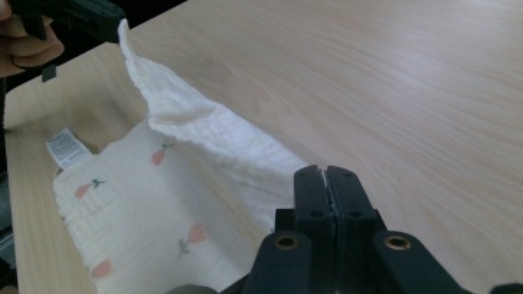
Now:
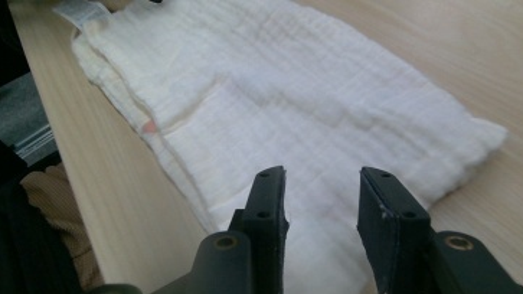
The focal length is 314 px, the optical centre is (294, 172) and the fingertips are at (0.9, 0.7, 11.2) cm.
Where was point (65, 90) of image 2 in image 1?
[38, 228]
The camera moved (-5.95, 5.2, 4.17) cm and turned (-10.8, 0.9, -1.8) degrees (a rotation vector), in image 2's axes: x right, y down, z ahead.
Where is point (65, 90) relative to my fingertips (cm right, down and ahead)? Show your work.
In image 1: (38, 228)
Lens distortion: small
With the camera's turn undone = (38, 228) rotated by (10.8, -0.9, 1.8) degrees = (32, 160)
Shift in y = 160 - 90 = 70 px
Pixels from centre = 160 - 172 = -12 px
Depth = (focal length * move down - pixels from centre * move ahead) / shift = (314 * 5.2 - (-12) * 4.17) / 70 = (1632.8 - (-50.04)) / 70 = 1682.84 / 70 = 24.0 cm
Right of the camera ~ -17.7 cm
Down from the camera ~ -6.4 cm
From the fingertips = (right, down, depth) - fingertips = (-17.7, -6.4, 24.0) - (0.9, 0.7, 11.2) = (-18.6, -7.1, 12.8) cm
Would closing now pinch that exact spot? no
